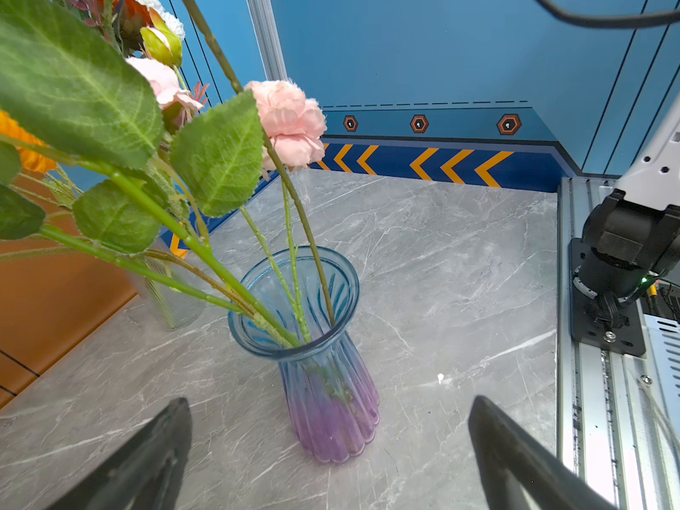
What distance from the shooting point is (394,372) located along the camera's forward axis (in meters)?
0.390

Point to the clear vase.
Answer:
(171, 300)

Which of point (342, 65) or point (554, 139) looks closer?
point (554, 139)

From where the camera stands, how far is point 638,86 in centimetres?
51.2

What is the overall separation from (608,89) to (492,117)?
0.186 m

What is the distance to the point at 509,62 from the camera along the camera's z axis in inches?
22.57

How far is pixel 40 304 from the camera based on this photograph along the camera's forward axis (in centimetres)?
48.1

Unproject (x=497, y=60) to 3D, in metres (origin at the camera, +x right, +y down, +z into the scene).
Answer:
(0.316, -0.366, 0.580)

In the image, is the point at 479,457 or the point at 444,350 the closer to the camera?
the point at 479,457

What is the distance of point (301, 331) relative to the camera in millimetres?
257

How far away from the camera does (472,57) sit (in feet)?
1.957

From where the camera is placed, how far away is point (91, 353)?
1.614ft

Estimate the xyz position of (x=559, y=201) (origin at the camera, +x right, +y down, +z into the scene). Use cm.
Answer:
(44.2, -10.1, 59.0)

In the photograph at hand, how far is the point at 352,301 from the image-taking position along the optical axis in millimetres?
204

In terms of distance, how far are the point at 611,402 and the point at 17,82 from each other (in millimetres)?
515

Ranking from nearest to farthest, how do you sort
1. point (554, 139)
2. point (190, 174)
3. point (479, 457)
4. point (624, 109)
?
point (479, 457), point (190, 174), point (624, 109), point (554, 139)

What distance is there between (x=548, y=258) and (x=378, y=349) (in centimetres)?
32.8

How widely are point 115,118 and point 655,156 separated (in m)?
0.458
